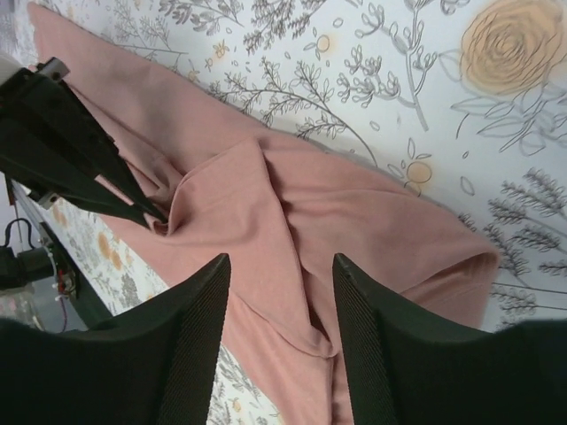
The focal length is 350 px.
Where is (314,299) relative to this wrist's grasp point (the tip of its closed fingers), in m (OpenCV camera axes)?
(0.020, 0.034, 0.071)

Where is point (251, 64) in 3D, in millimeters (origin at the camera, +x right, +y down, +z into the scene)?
(-23, -107, 243)

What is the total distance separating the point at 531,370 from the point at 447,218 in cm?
14.3

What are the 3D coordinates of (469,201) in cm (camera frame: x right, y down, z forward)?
(9.0, -0.7, 16.7)

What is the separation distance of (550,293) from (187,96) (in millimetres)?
275

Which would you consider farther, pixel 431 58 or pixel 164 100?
pixel 164 100

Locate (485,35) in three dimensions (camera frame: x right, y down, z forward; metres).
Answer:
(0.087, -0.078, 0.149)

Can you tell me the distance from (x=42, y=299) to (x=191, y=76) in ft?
2.80

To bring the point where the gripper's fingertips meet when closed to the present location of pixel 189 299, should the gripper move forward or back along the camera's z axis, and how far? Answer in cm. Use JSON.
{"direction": "back", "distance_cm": 5.6}

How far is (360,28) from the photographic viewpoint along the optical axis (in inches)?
7.30

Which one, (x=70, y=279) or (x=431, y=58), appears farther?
(x=70, y=279)

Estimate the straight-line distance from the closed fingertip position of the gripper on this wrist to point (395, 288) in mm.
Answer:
62

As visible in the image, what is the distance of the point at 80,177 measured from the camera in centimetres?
24.2

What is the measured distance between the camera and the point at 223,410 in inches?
14.59

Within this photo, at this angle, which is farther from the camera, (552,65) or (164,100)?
(164,100)

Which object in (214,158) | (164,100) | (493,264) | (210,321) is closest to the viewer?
(210,321)

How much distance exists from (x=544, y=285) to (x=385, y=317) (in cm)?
11.7

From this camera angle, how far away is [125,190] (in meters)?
0.26

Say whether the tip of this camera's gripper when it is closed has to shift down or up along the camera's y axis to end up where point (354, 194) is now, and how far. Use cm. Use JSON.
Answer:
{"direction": "up", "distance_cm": 3.1}

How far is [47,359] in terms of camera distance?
40 millimetres

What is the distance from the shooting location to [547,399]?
32 mm

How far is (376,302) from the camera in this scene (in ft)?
0.30

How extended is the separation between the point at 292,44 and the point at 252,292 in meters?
0.17

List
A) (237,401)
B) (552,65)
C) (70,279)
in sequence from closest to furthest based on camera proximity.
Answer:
(552,65) → (237,401) → (70,279)

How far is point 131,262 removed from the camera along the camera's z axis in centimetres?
45.4

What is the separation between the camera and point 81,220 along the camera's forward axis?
55.2 cm
